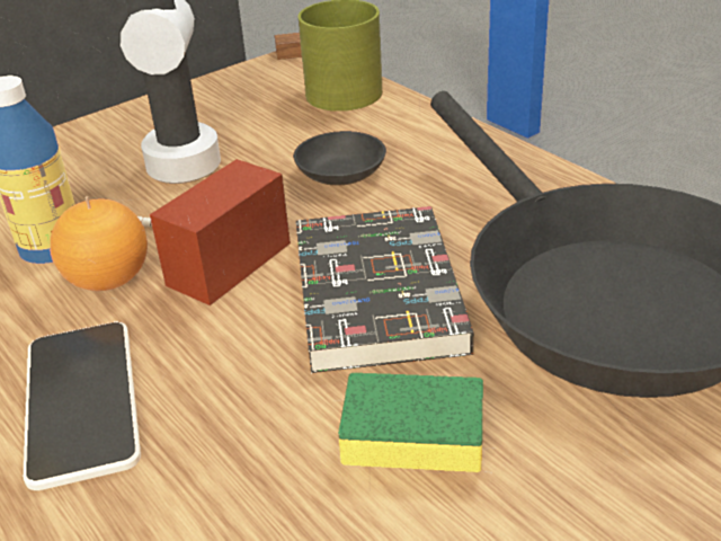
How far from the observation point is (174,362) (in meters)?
0.685

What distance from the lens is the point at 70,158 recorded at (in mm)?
963

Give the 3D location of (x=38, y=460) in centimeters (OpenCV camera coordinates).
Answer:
(-21.4, 12.6, 59.9)

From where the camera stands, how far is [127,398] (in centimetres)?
64.3

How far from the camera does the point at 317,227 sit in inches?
30.98

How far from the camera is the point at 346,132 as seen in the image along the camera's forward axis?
36.39 inches

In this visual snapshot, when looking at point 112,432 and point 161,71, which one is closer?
point 112,432

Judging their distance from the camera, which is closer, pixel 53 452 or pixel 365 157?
pixel 53 452

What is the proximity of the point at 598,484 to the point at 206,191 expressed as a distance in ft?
1.261

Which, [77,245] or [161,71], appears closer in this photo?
[77,245]

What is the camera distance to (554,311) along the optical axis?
704 mm

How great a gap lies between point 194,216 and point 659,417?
1.235ft

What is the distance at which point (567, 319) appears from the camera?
695mm

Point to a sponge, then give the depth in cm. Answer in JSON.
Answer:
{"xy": [412, 422], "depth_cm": 58.0}

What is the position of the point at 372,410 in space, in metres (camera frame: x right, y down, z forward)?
(0.008, 0.091, 0.590)

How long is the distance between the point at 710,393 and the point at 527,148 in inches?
14.64

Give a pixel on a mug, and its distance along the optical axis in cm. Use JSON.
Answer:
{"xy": [341, 54], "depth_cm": 98.1}

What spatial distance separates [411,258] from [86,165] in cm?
40.4

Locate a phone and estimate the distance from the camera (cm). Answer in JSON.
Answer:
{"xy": [79, 407], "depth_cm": 63.8}

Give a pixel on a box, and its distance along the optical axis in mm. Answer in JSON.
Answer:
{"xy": [221, 230], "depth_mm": 721}

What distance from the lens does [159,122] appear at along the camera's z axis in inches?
34.77
